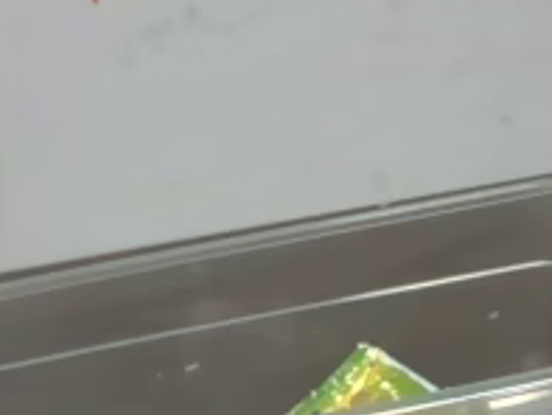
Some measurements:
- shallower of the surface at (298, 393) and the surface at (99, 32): the surface at (298, 393)
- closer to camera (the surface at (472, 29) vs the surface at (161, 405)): the surface at (161, 405)
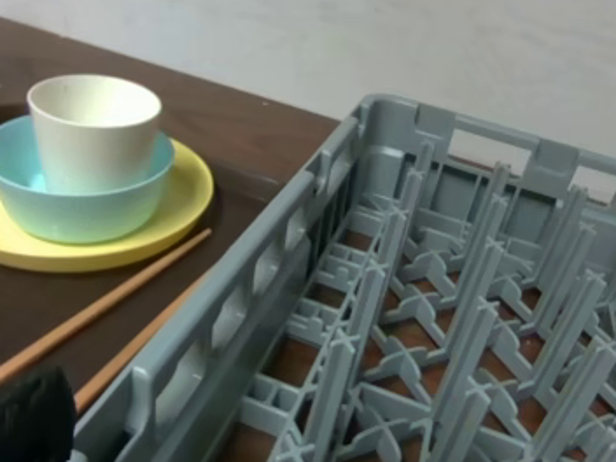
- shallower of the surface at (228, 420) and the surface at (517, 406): the surface at (228, 420)
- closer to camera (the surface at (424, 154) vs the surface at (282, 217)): the surface at (282, 217)
